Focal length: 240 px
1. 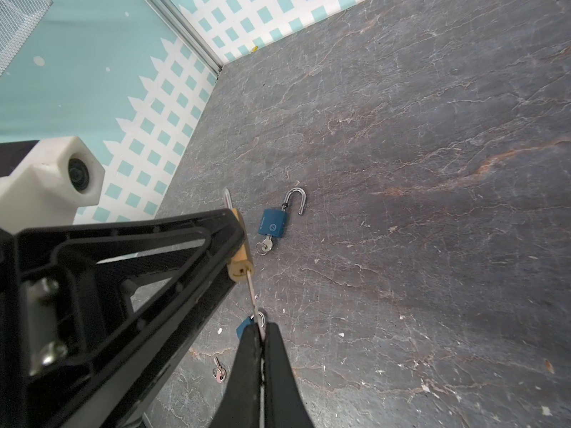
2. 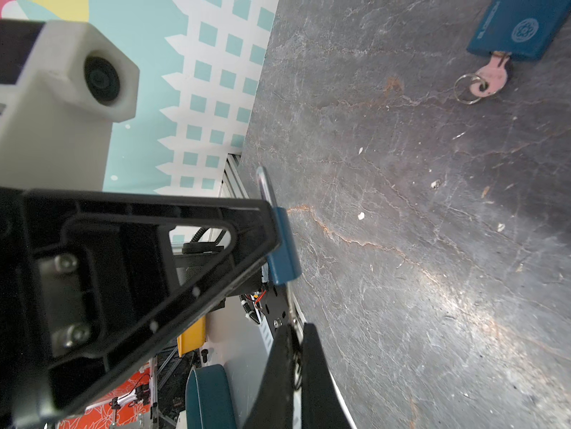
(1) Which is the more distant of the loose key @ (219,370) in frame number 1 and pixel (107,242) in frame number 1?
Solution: The loose key @ (219,370) in frame number 1.
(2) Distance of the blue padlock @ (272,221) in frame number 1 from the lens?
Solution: 33.4 centimetres.
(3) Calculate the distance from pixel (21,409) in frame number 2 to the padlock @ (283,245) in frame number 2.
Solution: 9.0 centimetres.
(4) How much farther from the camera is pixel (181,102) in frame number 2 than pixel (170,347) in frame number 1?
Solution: 40.6 centimetres.
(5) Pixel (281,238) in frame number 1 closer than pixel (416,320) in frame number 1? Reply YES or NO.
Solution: NO.
